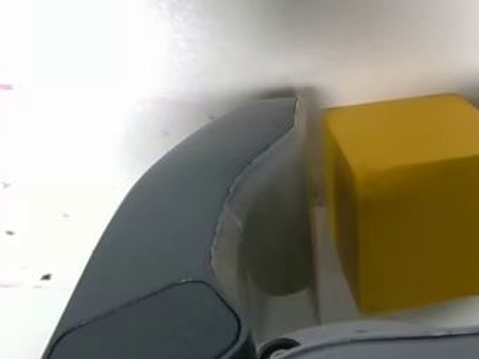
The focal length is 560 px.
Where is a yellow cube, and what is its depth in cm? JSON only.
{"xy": [424, 196], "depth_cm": 11.9}
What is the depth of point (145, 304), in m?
0.073
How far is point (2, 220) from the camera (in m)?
0.151
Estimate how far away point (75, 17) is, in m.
0.132
